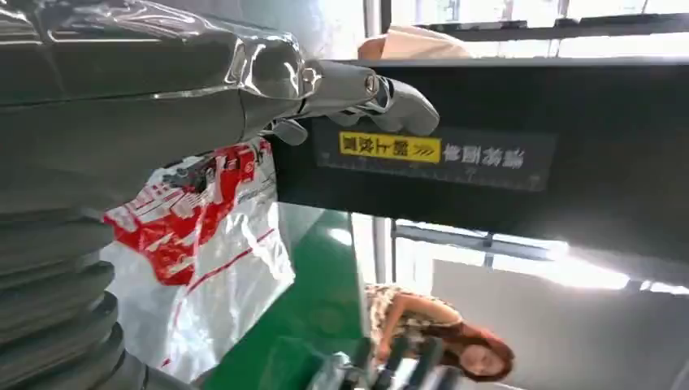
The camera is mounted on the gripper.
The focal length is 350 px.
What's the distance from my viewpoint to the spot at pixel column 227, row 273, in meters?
0.285 m.
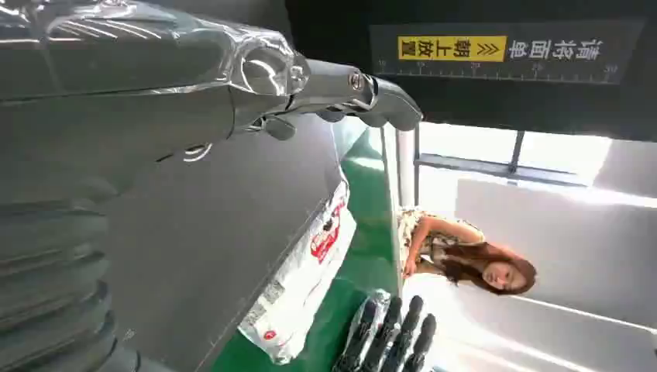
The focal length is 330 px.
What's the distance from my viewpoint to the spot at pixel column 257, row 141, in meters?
0.350 m.
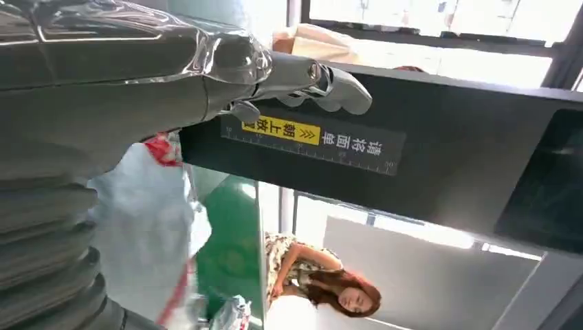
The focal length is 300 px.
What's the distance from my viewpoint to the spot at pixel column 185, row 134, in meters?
0.361 m.
